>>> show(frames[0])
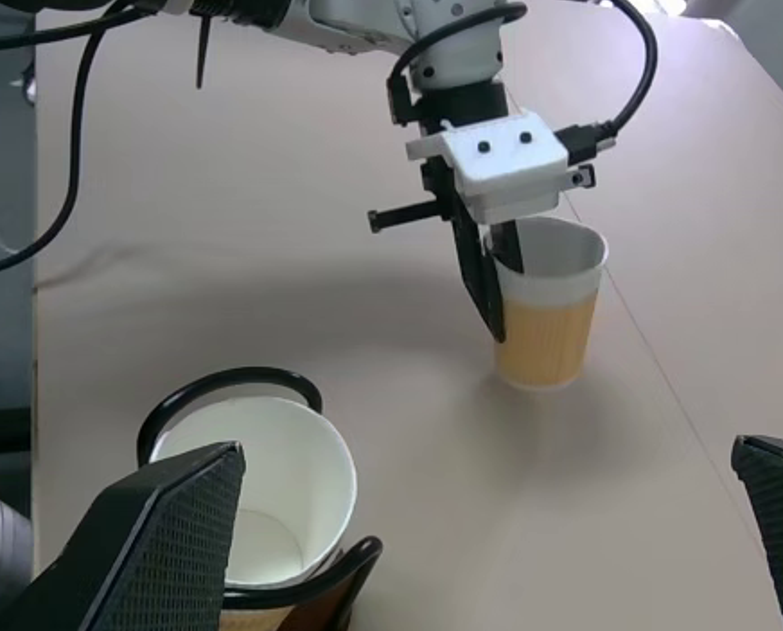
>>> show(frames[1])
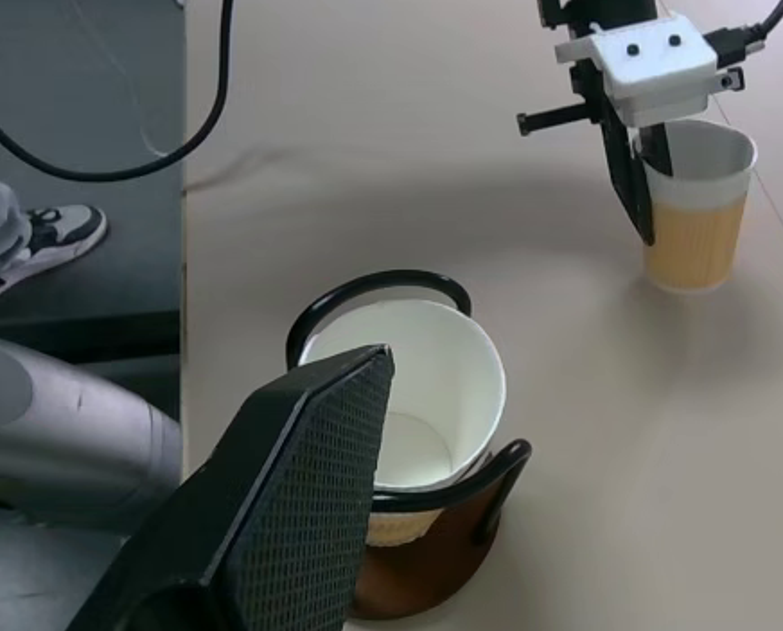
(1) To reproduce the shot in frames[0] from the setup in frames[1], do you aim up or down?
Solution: Up
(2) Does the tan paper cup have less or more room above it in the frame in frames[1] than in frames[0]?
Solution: Less
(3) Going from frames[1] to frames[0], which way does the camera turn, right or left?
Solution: Right
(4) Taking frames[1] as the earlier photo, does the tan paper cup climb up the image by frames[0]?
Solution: No
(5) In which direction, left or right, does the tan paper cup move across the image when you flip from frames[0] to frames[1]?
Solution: Right
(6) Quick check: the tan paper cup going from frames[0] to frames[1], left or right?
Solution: Right
